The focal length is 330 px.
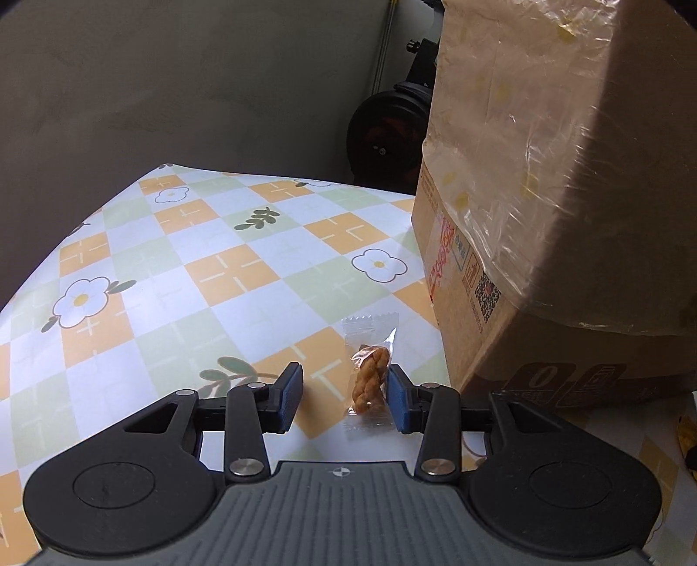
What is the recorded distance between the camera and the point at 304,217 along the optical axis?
296mm

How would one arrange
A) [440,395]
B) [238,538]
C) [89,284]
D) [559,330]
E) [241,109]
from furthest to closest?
[241,109] > [89,284] > [559,330] > [440,395] > [238,538]

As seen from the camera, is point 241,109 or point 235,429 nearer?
point 235,429

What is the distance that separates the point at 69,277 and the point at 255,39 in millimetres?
943

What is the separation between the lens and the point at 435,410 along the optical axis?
0.086 meters

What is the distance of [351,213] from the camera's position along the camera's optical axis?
312mm

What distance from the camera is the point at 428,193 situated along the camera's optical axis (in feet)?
0.767

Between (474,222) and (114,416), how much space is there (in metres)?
0.204

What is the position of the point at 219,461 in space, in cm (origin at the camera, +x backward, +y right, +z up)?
(-12.9, -5.7, -7.6)

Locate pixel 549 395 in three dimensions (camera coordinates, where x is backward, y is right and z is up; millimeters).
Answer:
(-148, 112, -55)

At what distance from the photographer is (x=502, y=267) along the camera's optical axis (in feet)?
0.369

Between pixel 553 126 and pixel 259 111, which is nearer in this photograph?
pixel 553 126

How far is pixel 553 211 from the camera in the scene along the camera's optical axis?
87mm

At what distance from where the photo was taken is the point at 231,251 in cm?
24.8

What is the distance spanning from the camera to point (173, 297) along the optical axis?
0.670 feet

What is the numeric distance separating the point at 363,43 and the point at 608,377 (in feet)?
4.589

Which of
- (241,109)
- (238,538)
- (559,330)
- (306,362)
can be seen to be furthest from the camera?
(241,109)

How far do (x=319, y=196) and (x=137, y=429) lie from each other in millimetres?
298

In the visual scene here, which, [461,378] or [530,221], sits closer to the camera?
[530,221]

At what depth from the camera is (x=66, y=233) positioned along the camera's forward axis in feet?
2.137

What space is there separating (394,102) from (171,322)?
1.076 m

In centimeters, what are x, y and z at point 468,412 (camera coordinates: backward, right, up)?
(-9.1, 3.8, -3.6)

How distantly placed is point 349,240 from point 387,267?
4.4 cm
